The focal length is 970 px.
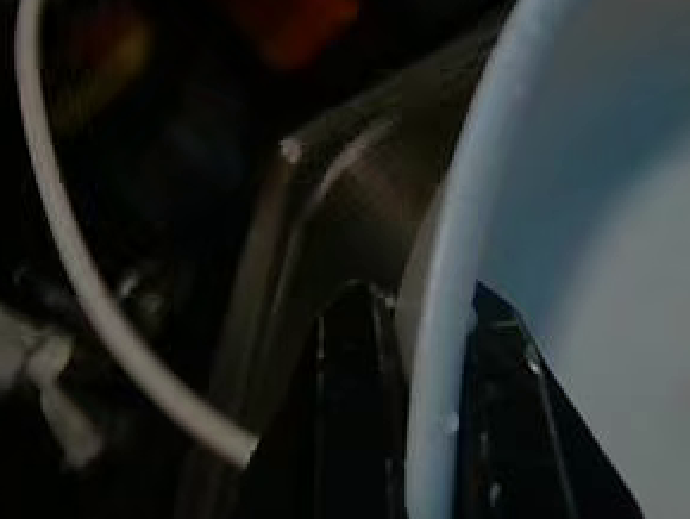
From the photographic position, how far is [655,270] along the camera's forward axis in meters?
0.132

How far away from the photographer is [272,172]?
0.679m

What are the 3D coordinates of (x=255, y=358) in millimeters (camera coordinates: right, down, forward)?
(-51, 55, 562)

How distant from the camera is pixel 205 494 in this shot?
491mm

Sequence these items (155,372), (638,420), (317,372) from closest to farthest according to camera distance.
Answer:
(317,372), (638,420), (155,372)

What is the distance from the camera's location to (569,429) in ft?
0.251

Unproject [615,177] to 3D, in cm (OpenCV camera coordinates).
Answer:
(3.6, -1.1, 12.8)

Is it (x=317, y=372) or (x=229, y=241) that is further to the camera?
(x=229, y=241)

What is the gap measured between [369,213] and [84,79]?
0.203m

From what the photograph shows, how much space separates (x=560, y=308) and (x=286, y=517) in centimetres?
6.4

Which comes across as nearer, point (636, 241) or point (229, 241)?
point (636, 241)

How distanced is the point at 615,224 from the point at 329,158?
1.798 ft

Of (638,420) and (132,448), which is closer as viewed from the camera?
(638,420)

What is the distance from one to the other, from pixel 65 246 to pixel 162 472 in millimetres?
161

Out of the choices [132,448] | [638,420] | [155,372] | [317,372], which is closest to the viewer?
[317,372]

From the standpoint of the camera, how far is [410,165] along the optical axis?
63.0 centimetres

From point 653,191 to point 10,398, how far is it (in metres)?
0.426

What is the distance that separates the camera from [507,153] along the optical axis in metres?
0.078

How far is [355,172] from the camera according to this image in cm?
65.1

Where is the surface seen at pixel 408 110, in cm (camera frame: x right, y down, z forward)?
(4.3, -10.2, 65.4)

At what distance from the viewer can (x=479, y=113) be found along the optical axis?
7.7 centimetres

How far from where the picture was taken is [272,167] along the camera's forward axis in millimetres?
684
